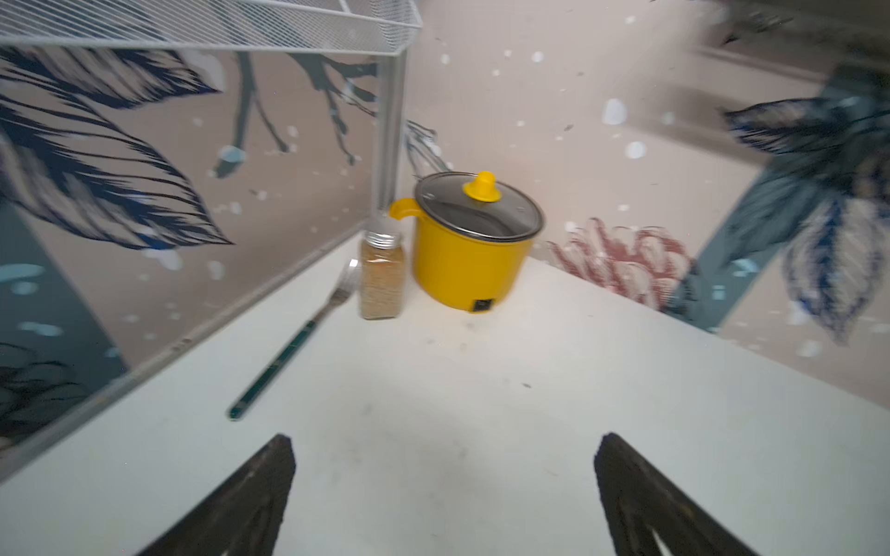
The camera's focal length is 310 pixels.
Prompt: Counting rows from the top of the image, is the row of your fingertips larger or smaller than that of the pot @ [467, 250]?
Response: larger

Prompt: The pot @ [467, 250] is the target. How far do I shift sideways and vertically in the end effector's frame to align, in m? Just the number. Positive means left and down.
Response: [-0.029, 0.056]

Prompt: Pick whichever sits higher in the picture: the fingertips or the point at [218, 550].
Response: the fingertips

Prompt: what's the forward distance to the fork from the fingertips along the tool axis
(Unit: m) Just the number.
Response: 0.231

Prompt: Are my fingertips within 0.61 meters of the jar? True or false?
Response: true

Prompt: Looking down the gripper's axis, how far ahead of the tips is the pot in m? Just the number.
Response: 0.272

